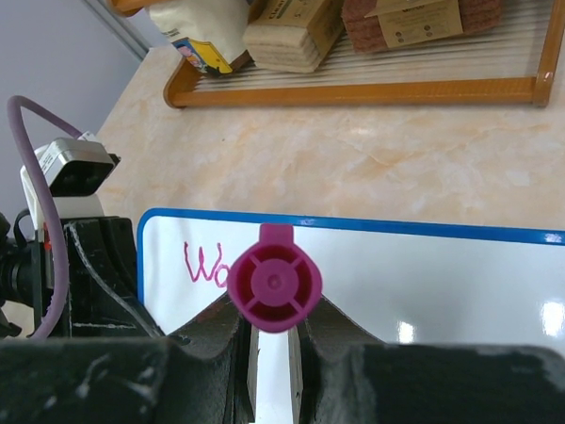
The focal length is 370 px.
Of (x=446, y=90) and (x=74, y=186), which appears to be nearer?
(x=74, y=186)

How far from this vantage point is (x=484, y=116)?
0.338 metres

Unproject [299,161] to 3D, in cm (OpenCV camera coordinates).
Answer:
(2.0, -5.7, 41.9)

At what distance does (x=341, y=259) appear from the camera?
0.619ft

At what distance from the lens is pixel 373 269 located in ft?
0.591

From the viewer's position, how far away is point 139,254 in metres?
0.265

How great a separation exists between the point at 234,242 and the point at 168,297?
0.071 metres

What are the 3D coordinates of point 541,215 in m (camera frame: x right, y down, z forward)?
(0.198, 0.003, 0.276)

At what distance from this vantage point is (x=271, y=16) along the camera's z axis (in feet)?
1.487

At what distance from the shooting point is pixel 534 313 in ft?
0.480

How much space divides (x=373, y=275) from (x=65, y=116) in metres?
0.719

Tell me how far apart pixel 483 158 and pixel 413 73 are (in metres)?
0.131

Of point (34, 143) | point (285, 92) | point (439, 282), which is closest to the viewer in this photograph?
point (439, 282)

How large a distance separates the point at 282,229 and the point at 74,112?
77.4 cm

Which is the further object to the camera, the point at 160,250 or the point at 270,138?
the point at 270,138

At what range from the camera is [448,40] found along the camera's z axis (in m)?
0.393

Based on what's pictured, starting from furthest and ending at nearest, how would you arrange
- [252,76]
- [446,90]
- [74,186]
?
[252,76] → [446,90] → [74,186]

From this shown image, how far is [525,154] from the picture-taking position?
0.304 meters

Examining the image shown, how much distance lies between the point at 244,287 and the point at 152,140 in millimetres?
570

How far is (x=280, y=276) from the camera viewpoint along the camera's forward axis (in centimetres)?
7.1

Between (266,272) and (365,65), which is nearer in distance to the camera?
(266,272)

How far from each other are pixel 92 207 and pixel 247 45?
0.960ft

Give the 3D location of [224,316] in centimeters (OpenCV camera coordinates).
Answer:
(-1.4, 2.6, 9.0)
